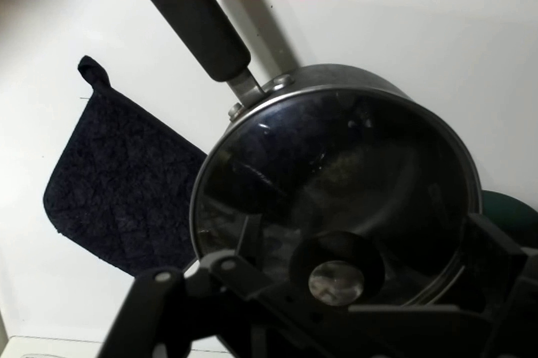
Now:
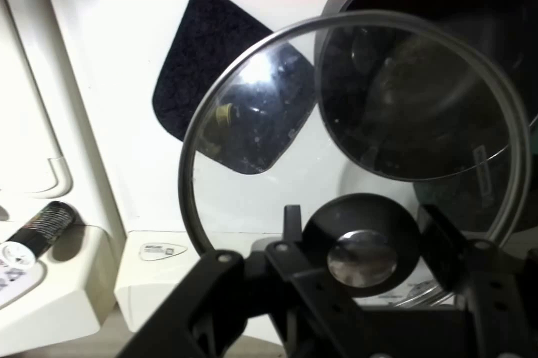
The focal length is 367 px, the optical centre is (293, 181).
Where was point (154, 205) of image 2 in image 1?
[43, 310]
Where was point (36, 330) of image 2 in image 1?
out of view
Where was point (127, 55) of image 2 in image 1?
[17, 149]
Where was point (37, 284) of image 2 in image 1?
out of view
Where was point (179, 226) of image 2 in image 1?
[72, 334]
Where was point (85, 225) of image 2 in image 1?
out of view
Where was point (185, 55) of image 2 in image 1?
[82, 155]
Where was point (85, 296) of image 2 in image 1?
out of view
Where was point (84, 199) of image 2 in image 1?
out of view
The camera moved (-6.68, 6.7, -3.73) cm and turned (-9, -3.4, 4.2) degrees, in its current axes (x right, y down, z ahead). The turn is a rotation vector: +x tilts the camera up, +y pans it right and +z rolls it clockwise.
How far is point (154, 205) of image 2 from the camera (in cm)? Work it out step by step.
Match in image 1: (43, 310)
Lens distortion: small
With the camera's turn undone = (43, 310) rotated by (9, 3.4, -4.2) degrees = (91, 260)
Shift in x = 91 - 154 = -63 px
Pixels from centre = 91 - 293 = -202 px
Depth = (focal length * move right - pixels from centre * move ahead) / shift = (367 * (-6.68) - (-202) * (-3.73)) / (-63) = (-2451.56 - 753.46) / (-63) = -3205.02 / (-63) = 50.9 cm
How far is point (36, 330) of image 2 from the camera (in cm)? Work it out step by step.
Match in image 1: out of view, so can't triangulate
Depth by eye: about 47.5 cm
